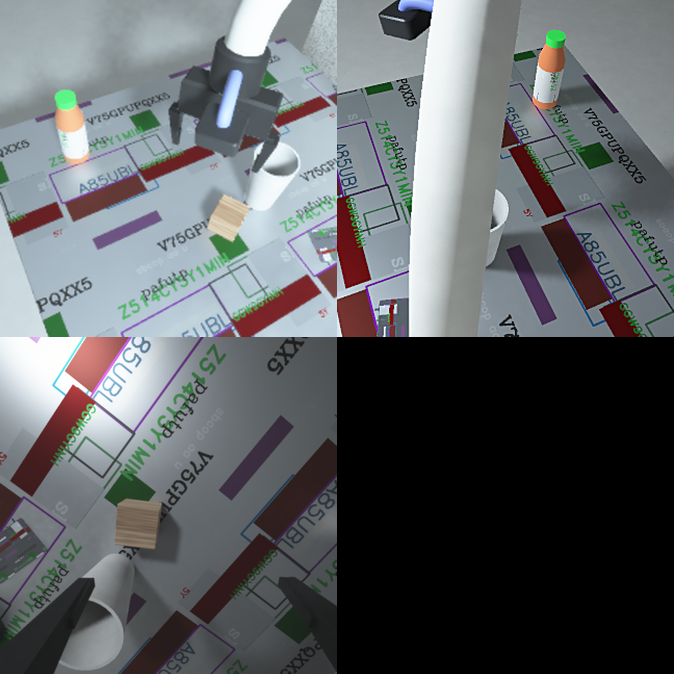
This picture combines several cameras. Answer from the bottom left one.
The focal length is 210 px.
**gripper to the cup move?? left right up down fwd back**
8.6 centimeters left, 11.0 centimeters down, 7.4 centimeters forward

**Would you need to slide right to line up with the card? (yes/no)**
no

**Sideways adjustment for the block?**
4.2 centimeters left

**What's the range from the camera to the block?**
22.1 centimeters

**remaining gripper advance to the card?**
14.6 centimeters

